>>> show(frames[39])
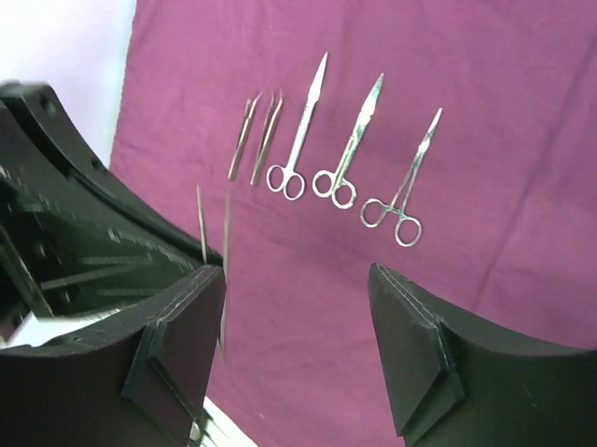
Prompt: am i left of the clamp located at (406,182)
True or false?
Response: True

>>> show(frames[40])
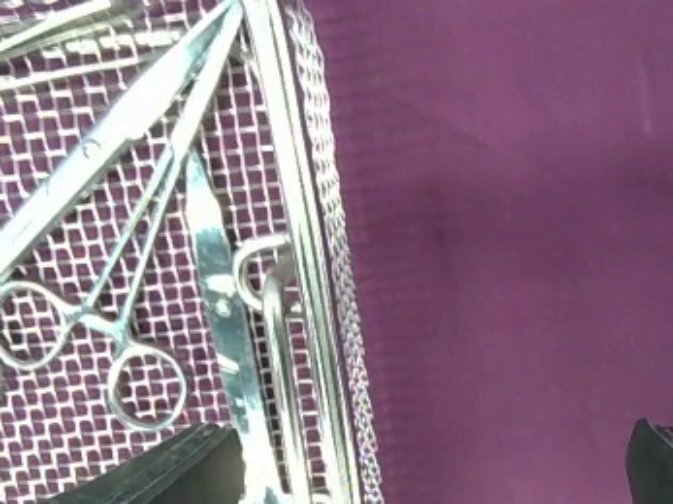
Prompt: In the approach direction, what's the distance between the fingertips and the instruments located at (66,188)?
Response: 81 millimetres

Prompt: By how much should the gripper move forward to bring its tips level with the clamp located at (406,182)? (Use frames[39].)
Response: 166 millimetres

